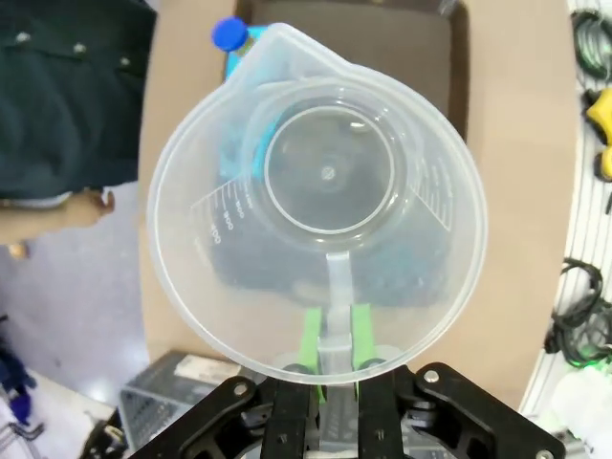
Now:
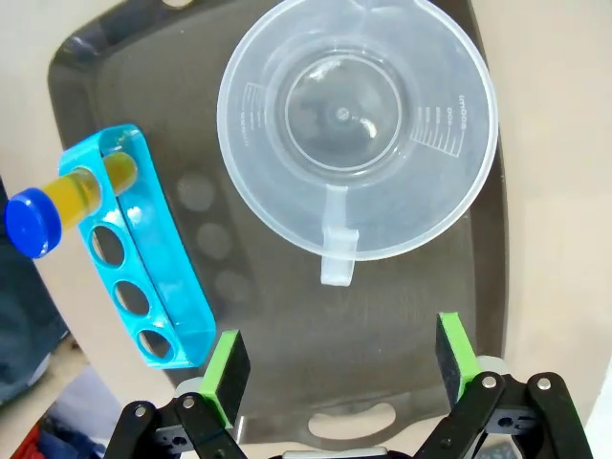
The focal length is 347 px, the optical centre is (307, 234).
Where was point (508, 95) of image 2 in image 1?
[482, 98]
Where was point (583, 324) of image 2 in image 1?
[518, 287]
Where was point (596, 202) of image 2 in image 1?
[533, 186]
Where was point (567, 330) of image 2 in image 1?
[504, 284]
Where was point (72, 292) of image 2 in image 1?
[164, 130]
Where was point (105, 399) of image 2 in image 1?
[59, 333]
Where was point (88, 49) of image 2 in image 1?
out of view
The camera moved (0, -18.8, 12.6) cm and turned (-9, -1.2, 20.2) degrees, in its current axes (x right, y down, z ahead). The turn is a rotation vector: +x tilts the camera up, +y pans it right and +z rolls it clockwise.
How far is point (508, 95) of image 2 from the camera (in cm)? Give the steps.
Match in image 1: (482, 98)
Lens distortion: too large to triangulate
Depth ≈ 20.3 cm
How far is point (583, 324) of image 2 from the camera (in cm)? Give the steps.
Match in image 1: (518, 287)
Lens distortion: too large to triangulate
Depth ≈ 27.0 cm
